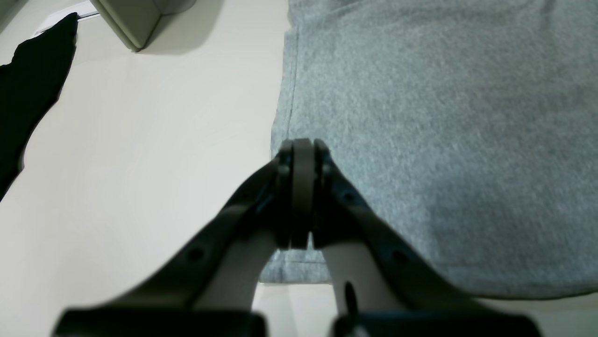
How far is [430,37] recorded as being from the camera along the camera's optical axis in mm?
293

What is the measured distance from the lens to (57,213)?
0.955ft

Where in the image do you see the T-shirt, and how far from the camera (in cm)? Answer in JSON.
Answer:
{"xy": [444, 117], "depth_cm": 23.6}

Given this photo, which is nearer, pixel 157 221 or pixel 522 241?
pixel 522 241

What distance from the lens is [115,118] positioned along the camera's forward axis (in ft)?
1.203

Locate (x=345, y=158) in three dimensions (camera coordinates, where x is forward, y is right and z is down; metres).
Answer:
(0.236, 0.038, -0.011)

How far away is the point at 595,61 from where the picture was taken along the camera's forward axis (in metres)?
0.221

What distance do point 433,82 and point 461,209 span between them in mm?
141

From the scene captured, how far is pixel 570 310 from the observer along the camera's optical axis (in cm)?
14.5

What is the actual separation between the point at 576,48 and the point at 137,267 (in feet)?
1.489

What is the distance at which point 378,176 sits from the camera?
0.219 m

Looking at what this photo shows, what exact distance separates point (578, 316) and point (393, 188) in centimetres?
12.9

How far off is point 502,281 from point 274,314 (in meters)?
0.153

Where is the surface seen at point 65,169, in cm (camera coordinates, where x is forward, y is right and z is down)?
(33.2, -31.7, -0.2)

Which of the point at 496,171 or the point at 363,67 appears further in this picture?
the point at 363,67

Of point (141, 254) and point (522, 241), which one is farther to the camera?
point (141, 254)

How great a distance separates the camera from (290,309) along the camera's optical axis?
0.592ft

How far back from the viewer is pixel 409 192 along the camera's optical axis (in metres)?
0.205
